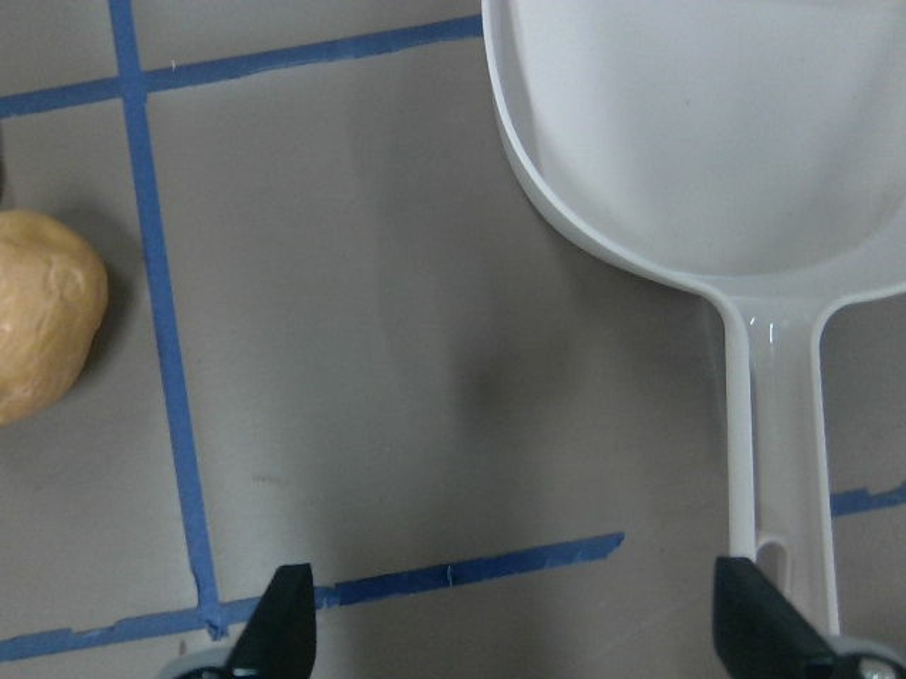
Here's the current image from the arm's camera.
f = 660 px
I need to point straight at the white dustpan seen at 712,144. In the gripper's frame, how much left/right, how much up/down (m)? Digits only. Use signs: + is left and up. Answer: [-0.101, 0.130]
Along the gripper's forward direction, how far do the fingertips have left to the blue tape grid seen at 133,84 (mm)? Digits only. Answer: 151
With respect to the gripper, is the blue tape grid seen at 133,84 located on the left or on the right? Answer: left
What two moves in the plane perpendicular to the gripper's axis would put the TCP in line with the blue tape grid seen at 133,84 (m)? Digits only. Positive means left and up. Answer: [0.159, 0.157]
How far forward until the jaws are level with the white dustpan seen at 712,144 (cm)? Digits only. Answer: 15.0
